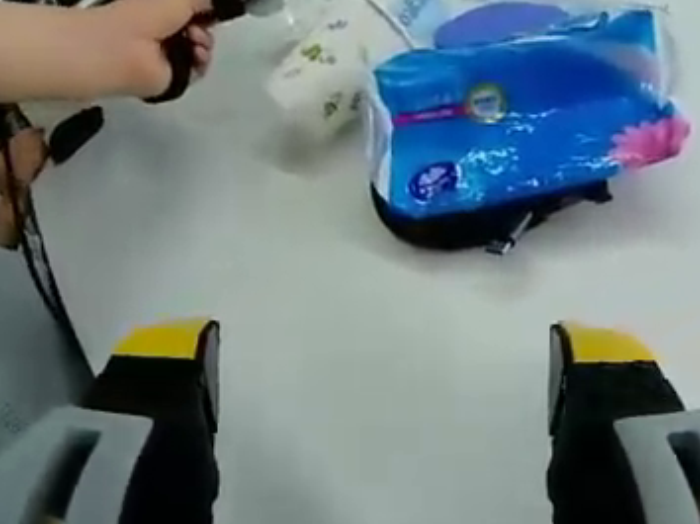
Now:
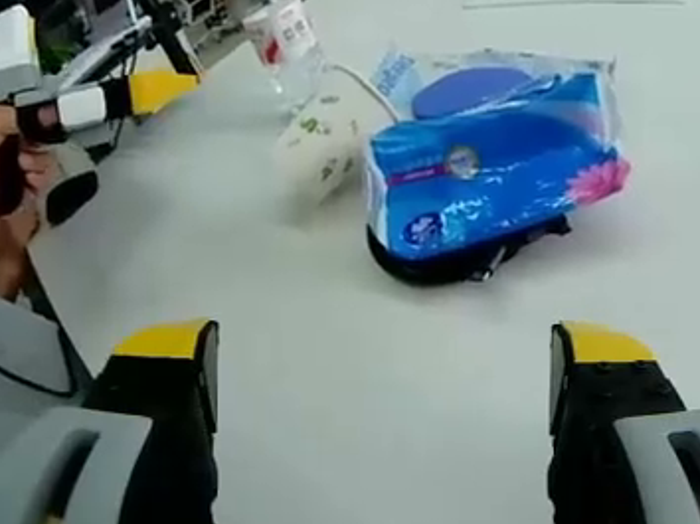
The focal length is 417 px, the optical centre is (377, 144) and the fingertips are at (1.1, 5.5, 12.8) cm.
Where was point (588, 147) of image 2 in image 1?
[640, 100]
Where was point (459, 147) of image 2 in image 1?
[484, 85]
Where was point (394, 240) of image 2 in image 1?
[398, 193]
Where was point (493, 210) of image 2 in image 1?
[520, 165]
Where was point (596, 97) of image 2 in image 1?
[652, 40]
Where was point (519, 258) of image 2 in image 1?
[546, 226]
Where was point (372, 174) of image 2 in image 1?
[375, 112]
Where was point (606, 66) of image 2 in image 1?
[658, 9]
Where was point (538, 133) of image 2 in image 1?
[580, 76]
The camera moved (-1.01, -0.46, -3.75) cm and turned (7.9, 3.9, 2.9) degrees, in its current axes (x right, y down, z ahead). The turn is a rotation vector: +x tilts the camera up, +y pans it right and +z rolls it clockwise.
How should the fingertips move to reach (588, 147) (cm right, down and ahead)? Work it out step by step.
Same point in image 1: (640, 100)
Lens distortion: too large to triangulate
Estimated depth ≈ 20.0 cm
Right of the camera ≈ 11.1 cm
Down from the camera ≈ 0.2 cm
From the fingertips = (right, down, depth) − fingertips = (11.1, 0.2, 20.0) − (1.1, 5.5, 12.8) = (10.0, -5.3, 7.2) cm
Between the fingers? no
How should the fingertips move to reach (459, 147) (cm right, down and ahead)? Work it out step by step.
Same point in image 1: (484, 85)
Lens distortion: small
Corrected for the turn = (484, 85) rotated by (-7.9, -3.9, -2.9) degrees = (452, 139)
Parallax in y = 139 − 147 = -8 px, too small to triangulate
Estimated depth ≈ 22.0 cm
Right of the camera = (x − centre x) × depth ÷ focal length = (459 − 377) × 22.0 ÷ 417 = 4.3 cm
Down from the camera = (y − centre y) × depth ÷ focal length = (147 − 144) × 22.0 ÷ 417 = 0.2 cm
From the fingertips = (right, down, depth) − fingertips = (4.3, 0.2, 22.0) − (1.1, 5.5, 12.8) = (3.2, -5.3, 9.2) cm
Between the fingers? no
